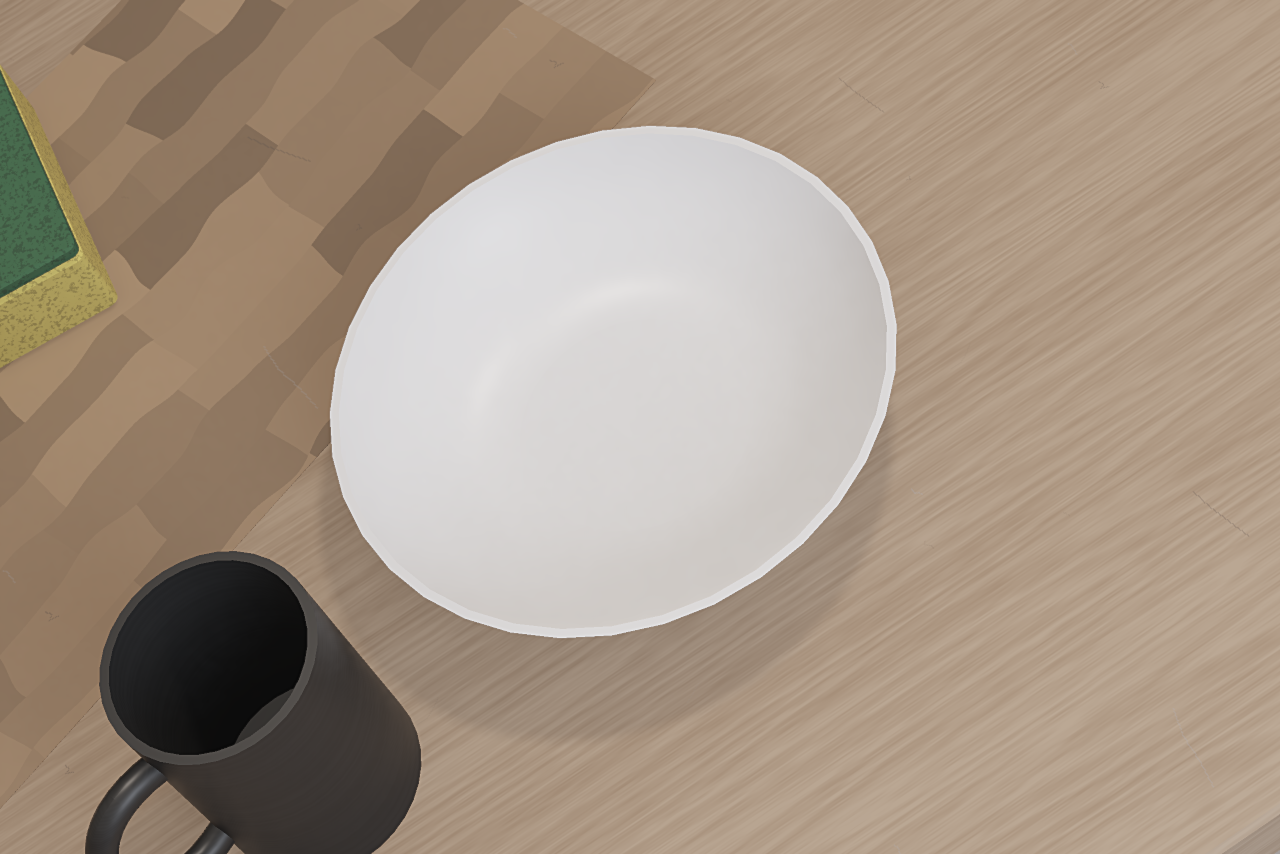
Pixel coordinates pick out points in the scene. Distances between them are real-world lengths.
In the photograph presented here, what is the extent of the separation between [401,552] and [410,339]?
3.36 inches

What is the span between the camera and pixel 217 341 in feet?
3.240

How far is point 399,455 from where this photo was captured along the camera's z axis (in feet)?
3.017

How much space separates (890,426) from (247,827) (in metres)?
0.238

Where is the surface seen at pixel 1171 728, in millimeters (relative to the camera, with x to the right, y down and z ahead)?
(156, 88, 828)

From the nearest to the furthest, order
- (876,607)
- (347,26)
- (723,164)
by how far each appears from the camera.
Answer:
1. (876,607)
2. (723,164)
3. (347,26)

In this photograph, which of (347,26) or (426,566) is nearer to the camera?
(426,566)

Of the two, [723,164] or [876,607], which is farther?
[723,164]

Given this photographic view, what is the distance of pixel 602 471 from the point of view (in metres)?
0.916

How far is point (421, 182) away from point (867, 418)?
21.3cm

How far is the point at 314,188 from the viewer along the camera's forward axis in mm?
1009

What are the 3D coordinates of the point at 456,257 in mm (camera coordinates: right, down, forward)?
(-61, -57, 945)

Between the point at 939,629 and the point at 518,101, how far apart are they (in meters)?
0.264

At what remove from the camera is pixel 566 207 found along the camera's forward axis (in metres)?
0.948

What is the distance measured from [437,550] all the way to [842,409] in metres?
0.136

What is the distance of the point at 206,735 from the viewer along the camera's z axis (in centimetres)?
88.5

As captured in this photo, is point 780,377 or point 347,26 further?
point 347,26

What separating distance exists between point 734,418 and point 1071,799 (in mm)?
171

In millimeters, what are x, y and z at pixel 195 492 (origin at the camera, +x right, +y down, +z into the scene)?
(-151, 22, 959)

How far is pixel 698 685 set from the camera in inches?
34.44

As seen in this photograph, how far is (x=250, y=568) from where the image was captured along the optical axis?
0.833 metres

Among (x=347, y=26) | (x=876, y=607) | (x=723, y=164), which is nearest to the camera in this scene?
(x=876, y=607)

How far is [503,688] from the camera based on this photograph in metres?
0.892
